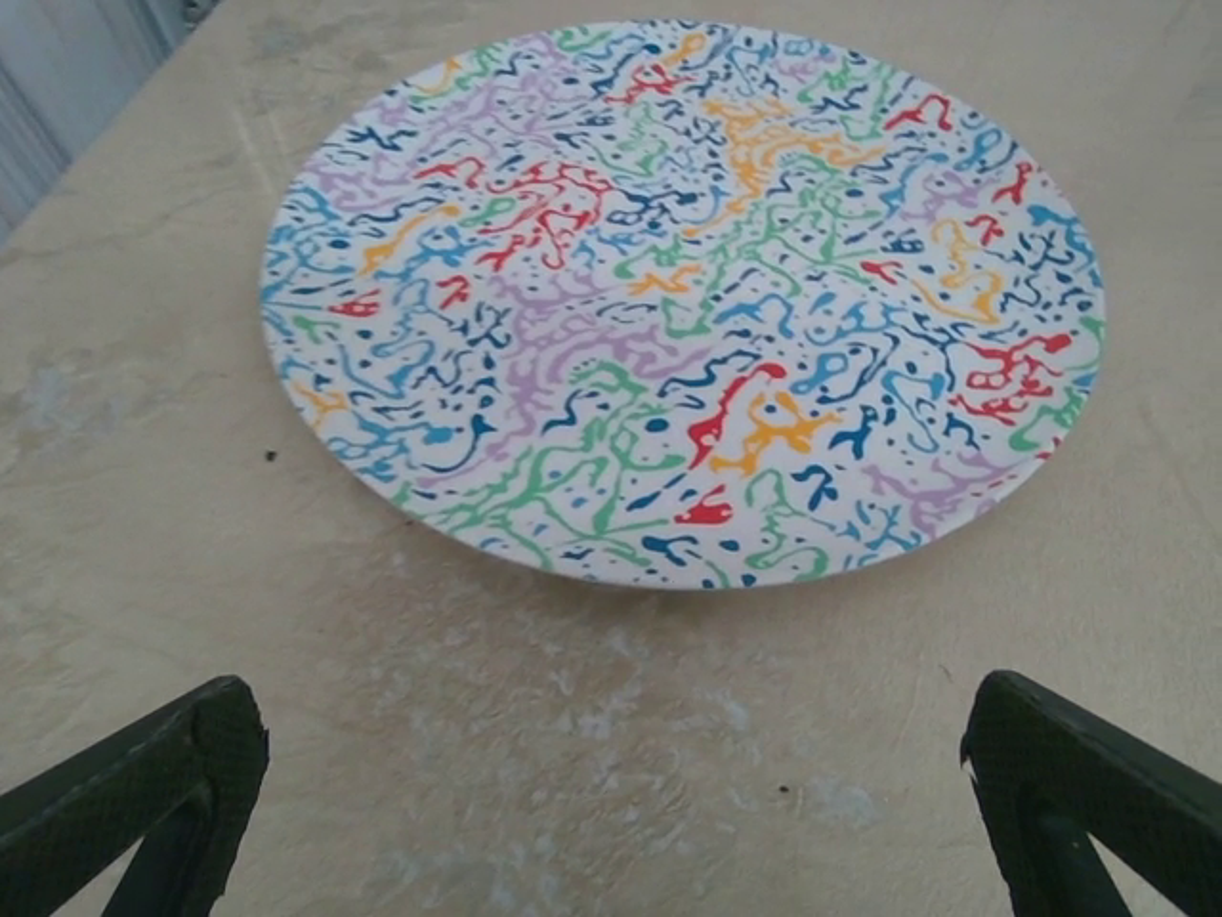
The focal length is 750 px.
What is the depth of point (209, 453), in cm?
20.0
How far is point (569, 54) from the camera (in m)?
0.299
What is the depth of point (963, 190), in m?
0.252
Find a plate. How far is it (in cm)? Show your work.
Pixel: (669, 304)
Edges: (262, 304), (1102, 304)
Size in pixels = 1102 - 262 = 840 px
Actual size ≈ 24.1 cm
Distance = focal length × actual size / size in pixels = 750 × 24.1 / 840 = 21.5 cm
